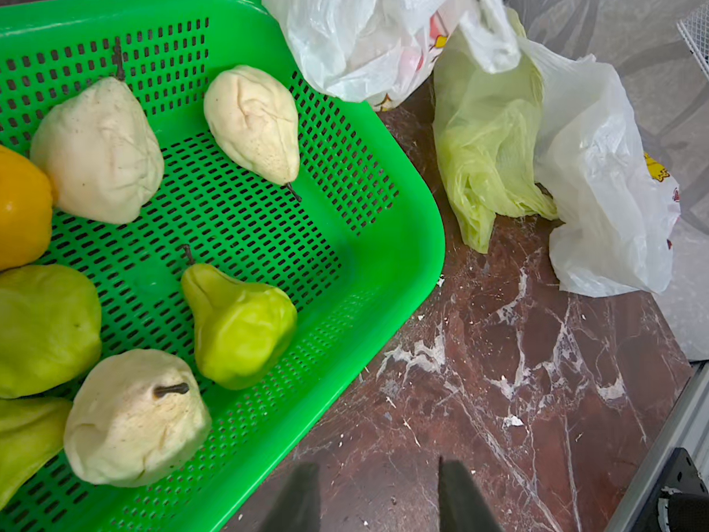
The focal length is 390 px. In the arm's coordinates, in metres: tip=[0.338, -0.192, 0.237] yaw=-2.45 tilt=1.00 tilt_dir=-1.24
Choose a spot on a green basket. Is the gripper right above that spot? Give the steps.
Green basket: at (416, 229)
Where the gripper would land: (255, 469)
Gap right in the picture: about 0.109 m
Gap up in the picture: about 0.162 m
Picture right, in the arm's axes = (cos(yaw), sin(yaw)) = (cos(-2.45), sin(-2.45)) = (-0.770, -0.638)
Picture up, in the arm's axes = (-sin(yaw), cos(yaw)) = (0.638, -0.770)
Move = gap right * picture right + gap up * picture up = 0.109 * (-0.770, -0.638) + 0.162 * (0.638, -0.770) = (0.019, -0.194) m
Goal = tip + move = (0.338, -0.192) + (0.019, -0.194) = (0.357, -0.386) m
Length of the move = sqrt(0.019^2 + (-0.194)^2) = 0.195 m
Lined up (within 0.02 m)? 0.195 >= 0.02, so no
